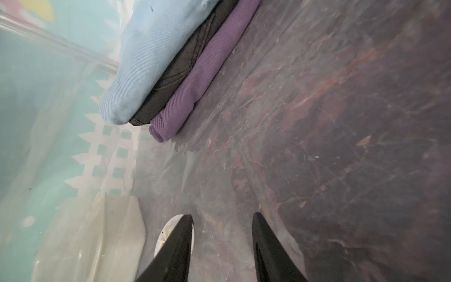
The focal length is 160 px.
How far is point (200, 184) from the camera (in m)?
0.19
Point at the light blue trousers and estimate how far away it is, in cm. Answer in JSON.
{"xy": [146, 60], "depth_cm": 17.7}
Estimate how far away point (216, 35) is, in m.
0.18
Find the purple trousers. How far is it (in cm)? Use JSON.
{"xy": [202, 73], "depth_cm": 20.3}
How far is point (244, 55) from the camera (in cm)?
17.5
